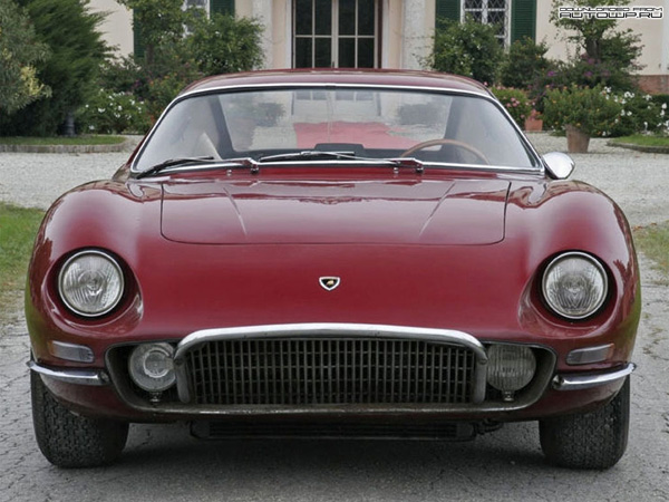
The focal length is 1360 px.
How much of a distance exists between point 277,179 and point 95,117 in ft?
67.6

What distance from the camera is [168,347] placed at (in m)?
3.77

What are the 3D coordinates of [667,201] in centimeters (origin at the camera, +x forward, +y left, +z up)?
(1416, -347, 52)

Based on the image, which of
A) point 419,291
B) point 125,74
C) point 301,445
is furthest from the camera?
point 125,74

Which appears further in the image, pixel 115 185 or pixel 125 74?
pixel 125 74

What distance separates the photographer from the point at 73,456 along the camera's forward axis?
4.16 meters

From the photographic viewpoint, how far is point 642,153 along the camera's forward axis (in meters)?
22.0

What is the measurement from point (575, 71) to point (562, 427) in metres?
24.1

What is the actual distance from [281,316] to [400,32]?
2777 centimetres

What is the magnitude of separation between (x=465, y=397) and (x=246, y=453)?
0.92 m

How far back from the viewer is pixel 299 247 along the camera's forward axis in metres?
3.89

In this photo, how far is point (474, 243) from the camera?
3.93m

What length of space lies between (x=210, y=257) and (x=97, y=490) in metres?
0.77

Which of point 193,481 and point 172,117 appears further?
point 172,117

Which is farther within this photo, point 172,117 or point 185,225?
point 172,117

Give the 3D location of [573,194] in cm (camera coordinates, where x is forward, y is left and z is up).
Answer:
(429, -76, 18)

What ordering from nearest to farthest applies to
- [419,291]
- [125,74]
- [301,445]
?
[419,291] < [301,445] < [125,74]

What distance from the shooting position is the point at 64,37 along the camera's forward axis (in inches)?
901

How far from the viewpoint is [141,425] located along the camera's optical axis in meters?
4.82

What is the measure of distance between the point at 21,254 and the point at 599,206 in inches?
246

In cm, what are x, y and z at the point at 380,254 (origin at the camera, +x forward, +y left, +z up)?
(387, -13, -1)

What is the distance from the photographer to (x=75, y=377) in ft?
12.6

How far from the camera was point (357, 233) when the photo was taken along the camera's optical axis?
394cm
